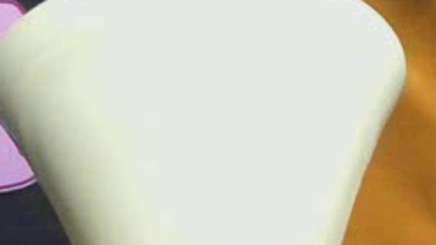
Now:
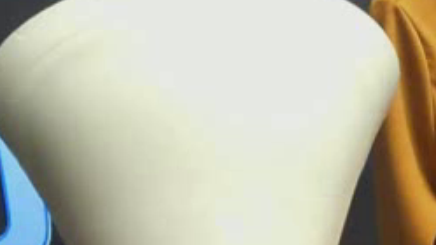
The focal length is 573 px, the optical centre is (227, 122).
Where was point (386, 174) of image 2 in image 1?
hidden
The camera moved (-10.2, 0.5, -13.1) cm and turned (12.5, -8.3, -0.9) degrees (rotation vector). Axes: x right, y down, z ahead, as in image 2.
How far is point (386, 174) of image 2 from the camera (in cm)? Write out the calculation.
In image 1: hidden, so can't triangulate
Depth by eye ≈ 47.4 cm
